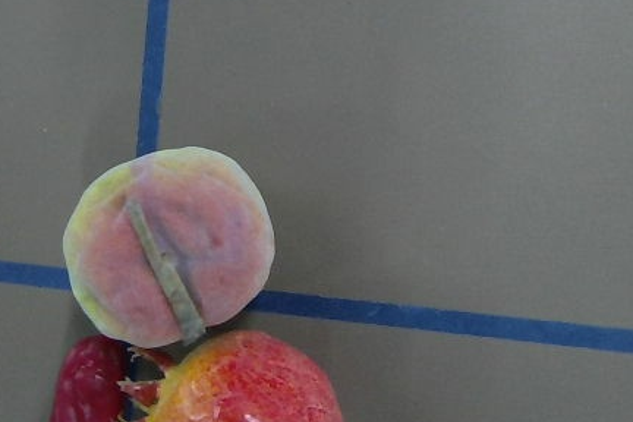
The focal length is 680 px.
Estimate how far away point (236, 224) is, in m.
0.253
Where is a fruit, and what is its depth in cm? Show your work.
Pixel: (202, 205)
Edges: (71, 284), (264, 205)
Size in the image = √((264 − 71)² + (284 − 205)²) = 209 px
Real size ≈ 7.8 cm
Distance = focal length × real size / size in the image = 680 × 7.8 / 209 = 25.4 cm
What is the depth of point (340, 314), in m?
0.302
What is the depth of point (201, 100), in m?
0.317
